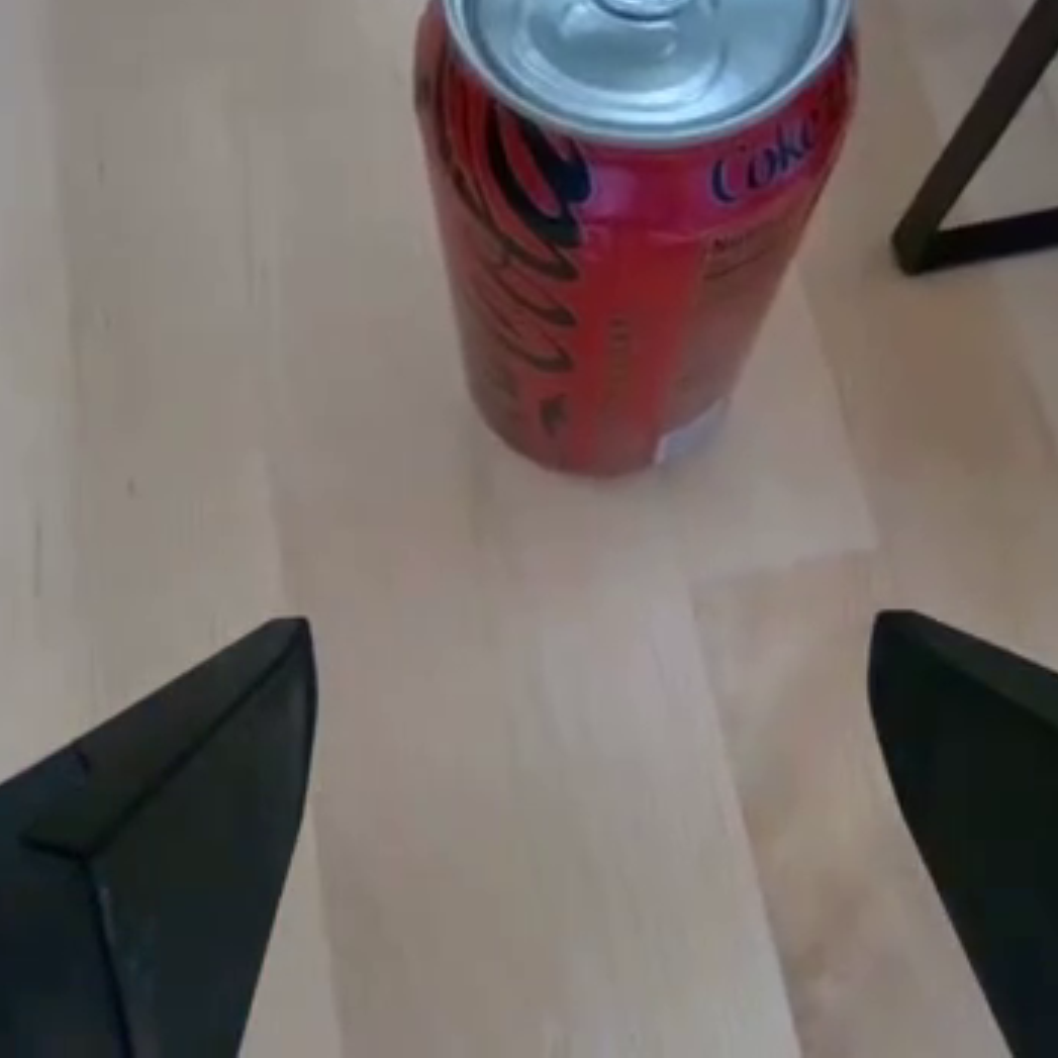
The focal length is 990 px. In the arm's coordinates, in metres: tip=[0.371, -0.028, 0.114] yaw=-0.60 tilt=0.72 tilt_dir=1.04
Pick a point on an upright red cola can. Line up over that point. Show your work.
Upright red cola can: at (638, 192)
Going straight down, the gripper lands at: (570, 778)
Offset right in the image ~ 0.009 m
Offset up in the image ~ 0.065 m
Image right, in the arm's axes = (cos(yaw), sin(yaw)) = (cos(-0.60), sin(-0.60)) = (0.825, -0.565)
Image up, in the arm's axes = (-sin(yaw), cos(yaw)) = (0.565, 0.825)
Move = offset right * image right + offset up * image up = 0.009 * (0.825, -0.565) + 0.065 * (0.565, 0.825) = (0.044, 0.049) m
Goal = tip + move = (0.371, -0.028) + (0.044, 0.049) = (0.415, 0.021) m
Distance to move = sqrt(0.044**2 + 0.049**2) = 0.066 m
Lined up before moving (within 0.02 m)? 0.066 >= 0.02, so no
